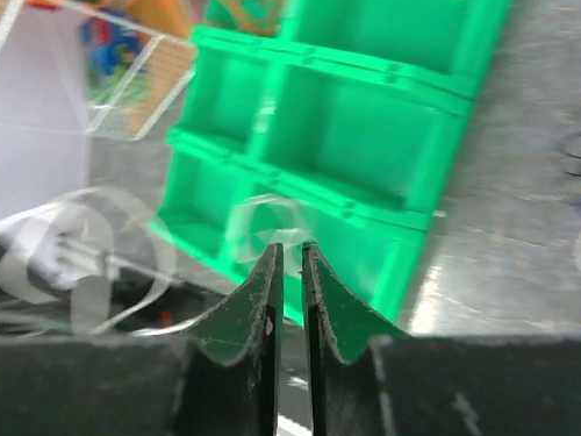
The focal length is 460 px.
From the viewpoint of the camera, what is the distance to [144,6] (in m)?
0.673

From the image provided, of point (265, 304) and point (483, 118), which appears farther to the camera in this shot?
point (483, 118)

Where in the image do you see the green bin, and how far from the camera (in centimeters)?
(370, 130), 46.9 centimeters

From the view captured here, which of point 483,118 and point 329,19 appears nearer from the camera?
point 483,118

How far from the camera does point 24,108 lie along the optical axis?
76.4 cm

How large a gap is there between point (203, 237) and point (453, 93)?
32.7cm

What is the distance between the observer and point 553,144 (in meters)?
0.371

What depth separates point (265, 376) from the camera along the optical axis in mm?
79

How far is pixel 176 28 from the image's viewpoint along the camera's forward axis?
2.073 ft

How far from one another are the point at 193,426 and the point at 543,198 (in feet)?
1.325

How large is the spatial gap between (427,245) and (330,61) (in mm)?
197

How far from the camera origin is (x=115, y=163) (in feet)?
2.456

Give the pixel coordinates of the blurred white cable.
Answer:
(265,221)

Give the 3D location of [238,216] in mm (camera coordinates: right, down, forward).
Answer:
(-54, -1, 479)

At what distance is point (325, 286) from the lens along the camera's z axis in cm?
10.7

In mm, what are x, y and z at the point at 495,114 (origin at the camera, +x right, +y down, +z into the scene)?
(183, -92, 397)

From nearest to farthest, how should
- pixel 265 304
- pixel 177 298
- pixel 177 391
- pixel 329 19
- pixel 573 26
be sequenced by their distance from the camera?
pixel 177 391 → pixel 265 304 → pixel 573 26 → pixel 329 19 → pixel 177 298

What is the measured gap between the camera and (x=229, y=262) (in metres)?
0.489

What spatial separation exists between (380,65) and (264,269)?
30.3cm
